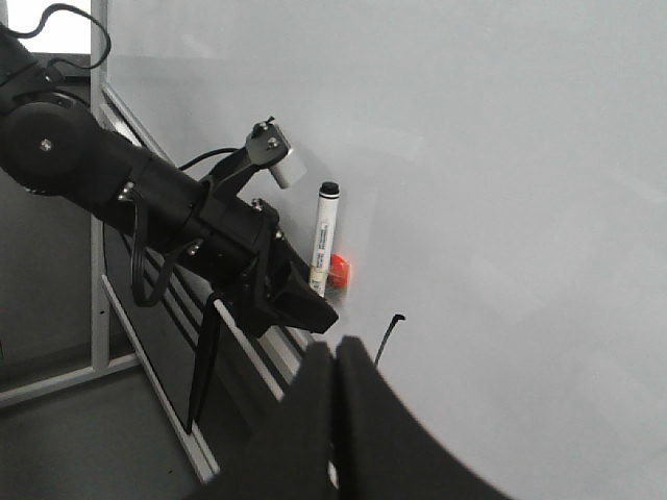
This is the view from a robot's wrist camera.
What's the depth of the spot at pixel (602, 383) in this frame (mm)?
271 millimeters
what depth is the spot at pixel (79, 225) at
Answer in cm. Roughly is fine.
101 centimeters
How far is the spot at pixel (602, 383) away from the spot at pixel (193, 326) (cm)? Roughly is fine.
54 centimeters
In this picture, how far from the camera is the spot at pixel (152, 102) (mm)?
688 millimeters
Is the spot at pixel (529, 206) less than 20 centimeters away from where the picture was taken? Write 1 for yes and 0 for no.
0
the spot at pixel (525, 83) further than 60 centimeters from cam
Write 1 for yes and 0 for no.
0
